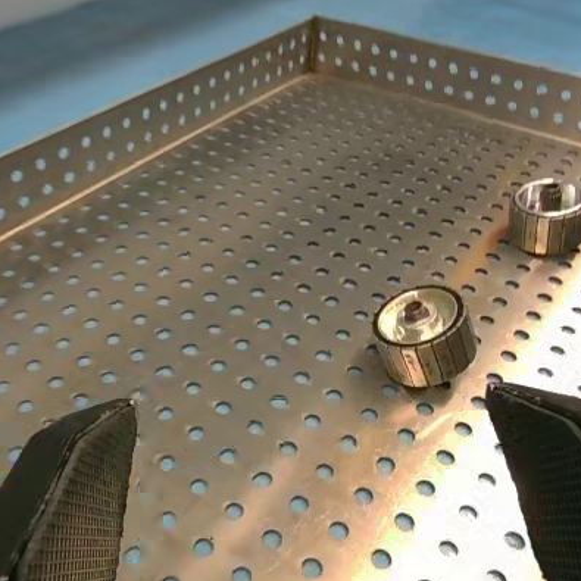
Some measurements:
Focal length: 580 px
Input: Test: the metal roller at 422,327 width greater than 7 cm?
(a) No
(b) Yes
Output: (a)
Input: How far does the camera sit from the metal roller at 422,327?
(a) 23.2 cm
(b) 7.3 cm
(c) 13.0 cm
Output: (a)
